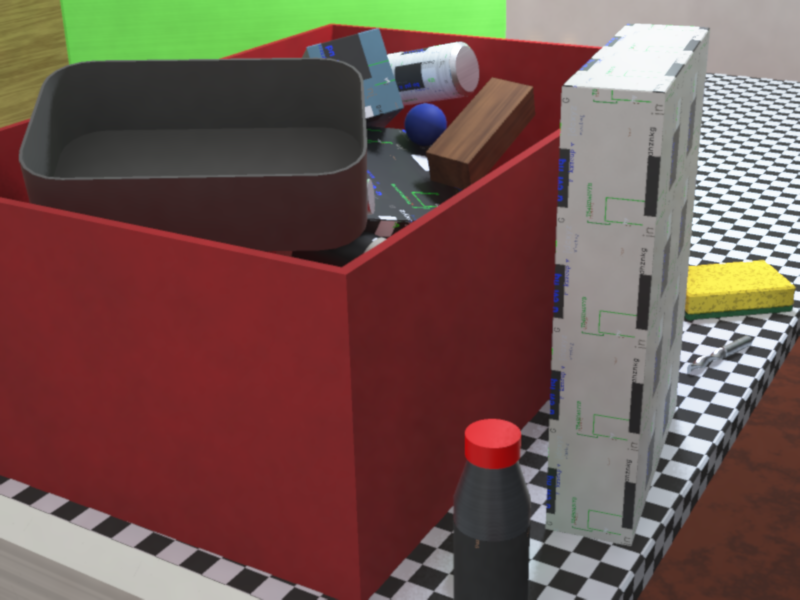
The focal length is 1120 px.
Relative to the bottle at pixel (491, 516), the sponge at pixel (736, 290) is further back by 43.5 cm.
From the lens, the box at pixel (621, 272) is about 66.0 cm away.
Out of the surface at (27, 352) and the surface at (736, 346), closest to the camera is the surface at (27, 352).
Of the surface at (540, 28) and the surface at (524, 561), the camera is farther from the surface at (540, 28).
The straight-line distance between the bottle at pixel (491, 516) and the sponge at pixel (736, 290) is 52.3 cm.
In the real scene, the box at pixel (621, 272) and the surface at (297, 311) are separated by 19.2 cm, point to point.
